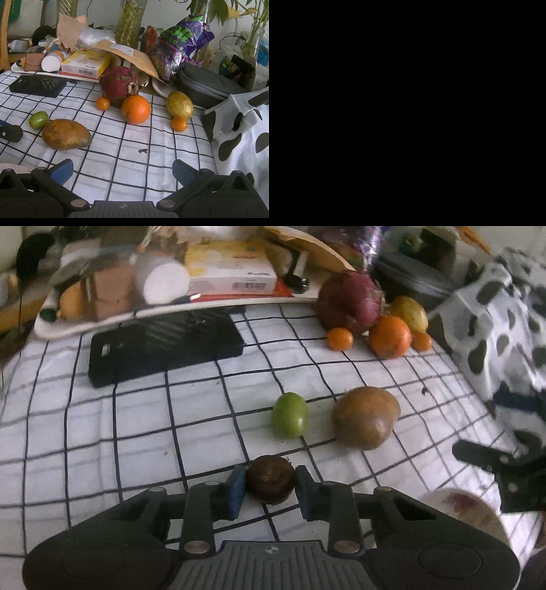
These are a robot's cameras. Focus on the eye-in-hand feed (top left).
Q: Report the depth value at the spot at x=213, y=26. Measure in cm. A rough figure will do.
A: About 78 centimeters
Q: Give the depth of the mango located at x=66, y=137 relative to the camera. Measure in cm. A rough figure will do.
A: About 19 centimeters
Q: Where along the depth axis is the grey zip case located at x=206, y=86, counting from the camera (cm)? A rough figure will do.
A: About 31 centimeters
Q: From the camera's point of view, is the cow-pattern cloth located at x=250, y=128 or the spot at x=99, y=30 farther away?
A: The spot at x=99, y=30
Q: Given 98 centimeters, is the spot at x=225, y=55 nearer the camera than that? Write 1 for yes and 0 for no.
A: 1
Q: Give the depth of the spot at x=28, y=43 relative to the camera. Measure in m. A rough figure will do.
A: About 0.68 meters
